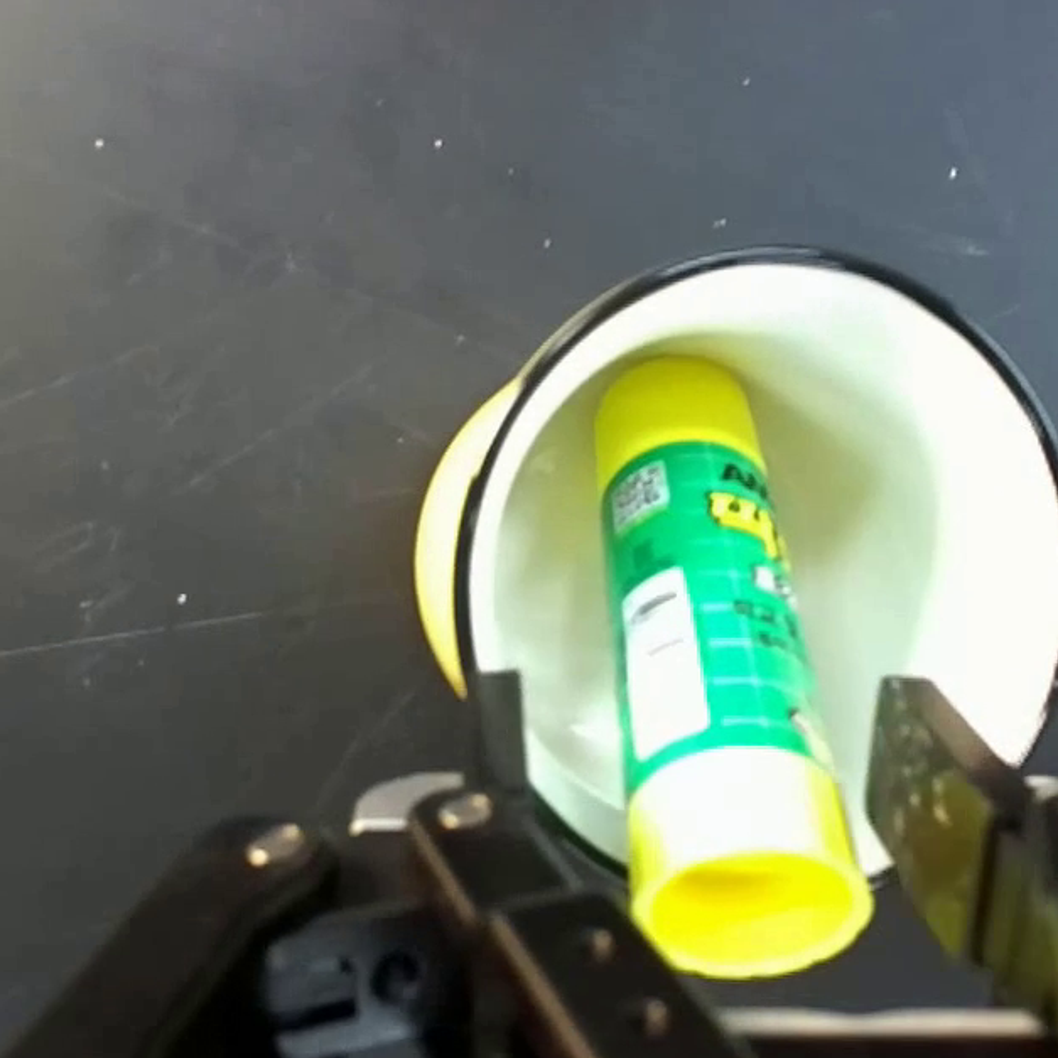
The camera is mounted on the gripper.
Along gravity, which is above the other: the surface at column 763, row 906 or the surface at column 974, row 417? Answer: Of the surface at column 763, row 906 and the surface at column 974, row 417, the surface at column 763, row 906 is higher.
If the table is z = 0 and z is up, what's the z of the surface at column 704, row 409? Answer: Relative to the table, the height of the surface at column 704, row 409 is 4.8 centimetres.
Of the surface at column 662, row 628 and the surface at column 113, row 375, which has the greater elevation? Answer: The one that's higher is the surface at column 662, row 628.
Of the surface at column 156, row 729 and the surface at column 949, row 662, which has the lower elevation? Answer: The one that's lower is the surface at column 156, row 729.
